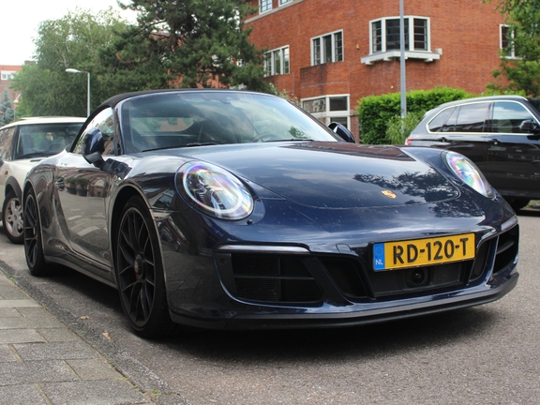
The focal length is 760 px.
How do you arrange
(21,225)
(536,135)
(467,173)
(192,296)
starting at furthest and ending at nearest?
(536,135) → (21,225) → (467,173) → (192,296)

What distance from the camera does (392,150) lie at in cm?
448

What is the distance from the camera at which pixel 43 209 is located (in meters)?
5.88

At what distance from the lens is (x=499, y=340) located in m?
3.63

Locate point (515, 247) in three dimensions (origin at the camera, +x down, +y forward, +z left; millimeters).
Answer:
(237, 3969, -1280)

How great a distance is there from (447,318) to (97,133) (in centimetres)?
237

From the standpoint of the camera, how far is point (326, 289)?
3.32 m

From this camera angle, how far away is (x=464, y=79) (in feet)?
112

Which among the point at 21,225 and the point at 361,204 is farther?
the point at 21,225

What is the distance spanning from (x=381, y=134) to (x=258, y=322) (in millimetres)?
25278

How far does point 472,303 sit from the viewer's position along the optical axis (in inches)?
142

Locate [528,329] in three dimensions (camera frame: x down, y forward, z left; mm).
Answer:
(639, 3824, -1299)

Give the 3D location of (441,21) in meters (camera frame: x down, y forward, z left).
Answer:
(-7.89, 33.13, -7.45)

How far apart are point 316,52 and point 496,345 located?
35.2 m

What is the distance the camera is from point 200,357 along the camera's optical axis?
3.57m

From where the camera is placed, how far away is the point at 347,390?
298cm

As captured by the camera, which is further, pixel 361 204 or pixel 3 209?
pixel 3 209

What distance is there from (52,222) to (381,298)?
3.14 meters

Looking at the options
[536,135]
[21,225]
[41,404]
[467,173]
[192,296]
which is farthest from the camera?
[536,135]

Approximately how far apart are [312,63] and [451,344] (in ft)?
116

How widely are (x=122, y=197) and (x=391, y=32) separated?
29.8 metres

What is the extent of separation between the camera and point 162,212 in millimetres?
3651

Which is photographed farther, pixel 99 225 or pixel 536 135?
pixel 536 135
